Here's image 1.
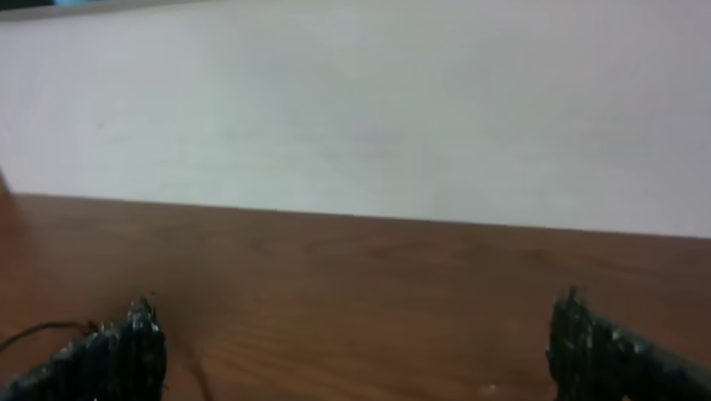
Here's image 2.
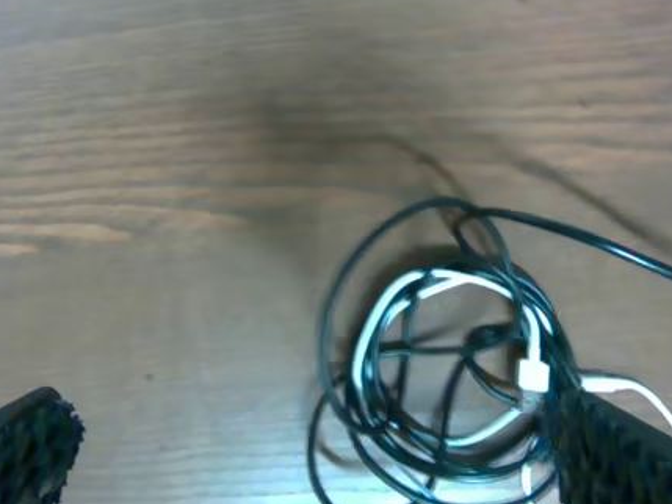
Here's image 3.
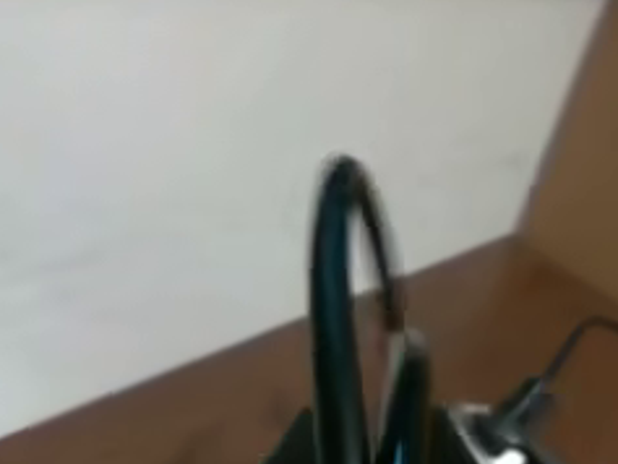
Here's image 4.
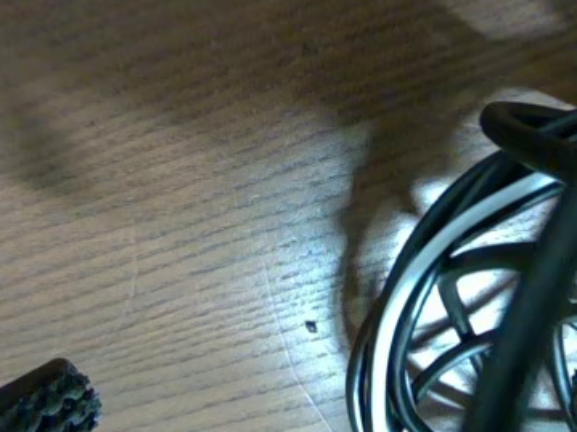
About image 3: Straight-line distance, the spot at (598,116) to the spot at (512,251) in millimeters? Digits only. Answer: 217
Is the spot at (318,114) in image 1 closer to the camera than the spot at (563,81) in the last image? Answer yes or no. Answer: no
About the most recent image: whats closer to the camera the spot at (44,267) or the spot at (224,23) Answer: spot at (224,23)
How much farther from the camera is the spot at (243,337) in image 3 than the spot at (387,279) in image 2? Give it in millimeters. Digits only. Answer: 513
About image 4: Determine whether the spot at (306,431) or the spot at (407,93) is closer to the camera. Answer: spot at (407,93)
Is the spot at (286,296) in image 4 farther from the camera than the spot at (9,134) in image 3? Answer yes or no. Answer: no
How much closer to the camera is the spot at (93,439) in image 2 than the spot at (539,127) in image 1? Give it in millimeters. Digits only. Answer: 256
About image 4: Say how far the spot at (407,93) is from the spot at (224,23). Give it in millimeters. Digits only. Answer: 43
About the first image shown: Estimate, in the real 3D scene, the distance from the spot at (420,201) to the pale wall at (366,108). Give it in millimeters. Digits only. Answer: 176
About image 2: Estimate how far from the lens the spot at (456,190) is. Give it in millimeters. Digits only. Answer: 308
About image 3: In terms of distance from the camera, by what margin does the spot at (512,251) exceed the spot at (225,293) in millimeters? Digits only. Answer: 392
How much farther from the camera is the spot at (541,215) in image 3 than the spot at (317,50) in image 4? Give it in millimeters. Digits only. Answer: 1035
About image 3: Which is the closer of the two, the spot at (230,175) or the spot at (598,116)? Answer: spot at (230,175)
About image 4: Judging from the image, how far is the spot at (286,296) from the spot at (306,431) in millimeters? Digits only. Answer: 47
